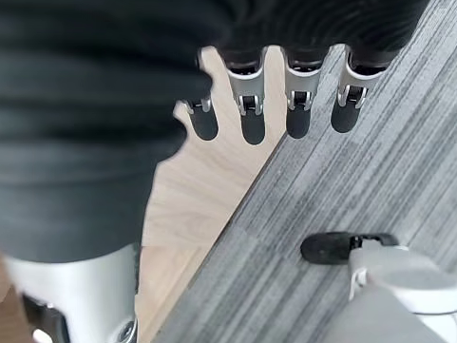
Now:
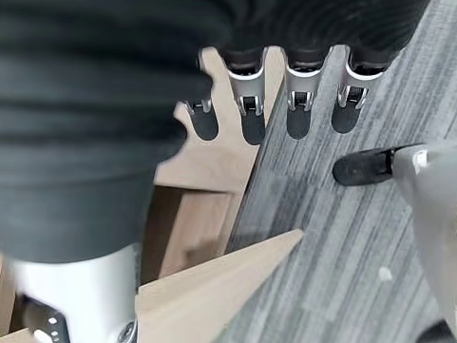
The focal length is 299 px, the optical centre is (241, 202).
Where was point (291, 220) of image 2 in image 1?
[252, 283]
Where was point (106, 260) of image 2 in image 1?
on the gripper
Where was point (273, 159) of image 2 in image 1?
[248, 219]
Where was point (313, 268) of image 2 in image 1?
[261, 337]
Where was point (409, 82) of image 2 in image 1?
[387, 183]
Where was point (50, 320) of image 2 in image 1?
on the gripper
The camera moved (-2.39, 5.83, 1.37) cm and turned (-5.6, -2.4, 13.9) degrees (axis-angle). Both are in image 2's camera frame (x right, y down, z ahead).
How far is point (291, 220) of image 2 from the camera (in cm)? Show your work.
Match in image 1: (252, 283)
Lens distortion: small
Corrected for the turn = (252, 283) rotated by (5.6, 2.4, -13.9) degrees = (279, 246)
Parallax in y = 246 − 220 = 26 px
Pixels from centre = 246 − 202 = 44 px
Depth = (focal length × move down − pixels from centre × move ahead) ÷ parallax = (299 × 5.83 − 44 × 1.37) ÷ 26 = (1743.17 − 60.28) ÷ 26 = 1682.89 ÷ 26 = 64.7 cm
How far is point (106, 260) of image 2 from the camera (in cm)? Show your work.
Match in image 1: it moves with the camera, so can't triangulate
Depth by eye ≈ 6.4 cm
